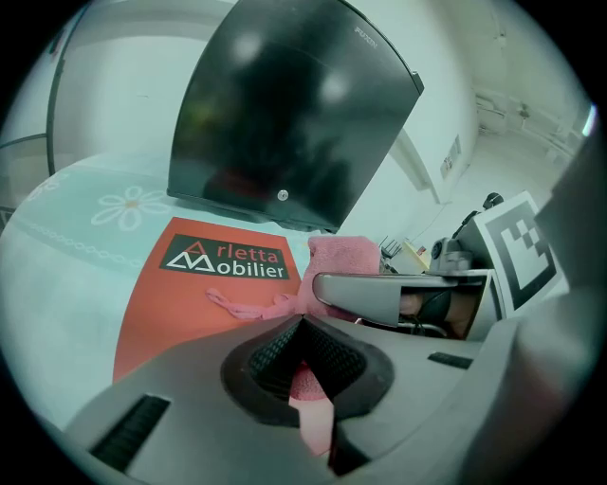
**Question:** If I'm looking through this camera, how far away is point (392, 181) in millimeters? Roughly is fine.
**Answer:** Roughly 1223 mm

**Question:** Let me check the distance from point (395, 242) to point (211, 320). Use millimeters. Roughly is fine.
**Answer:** Roughly 2266 mm

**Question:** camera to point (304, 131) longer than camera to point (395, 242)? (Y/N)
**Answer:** N

